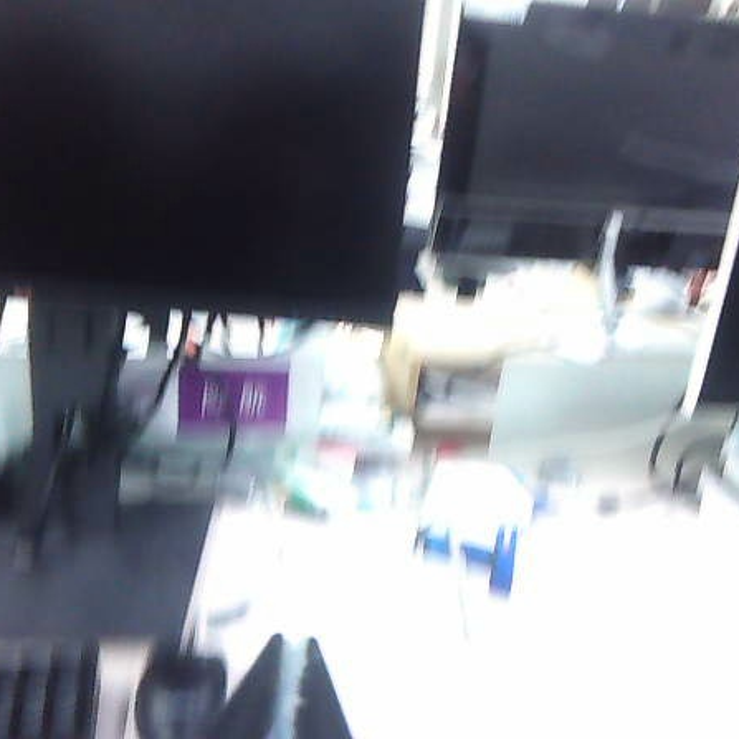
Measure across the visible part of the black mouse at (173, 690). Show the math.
Actual span: about 5.9 cm
Endpoints: (138, 690), (225, 690)
Apparent span = 225 - 138 = 87 px
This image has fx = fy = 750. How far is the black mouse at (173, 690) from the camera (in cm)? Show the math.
Distance from the camera = focal length * actual span / apparent span = 750 * 5.9 / 87 = 50.9 cm
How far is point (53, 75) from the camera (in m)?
0.498
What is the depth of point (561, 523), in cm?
80.7
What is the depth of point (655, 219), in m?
0.964
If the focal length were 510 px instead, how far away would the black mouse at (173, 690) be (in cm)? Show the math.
Distance from the camera = focal length * actual span / apparent span = 510 * 5.9 / 87 = 34.6 cm
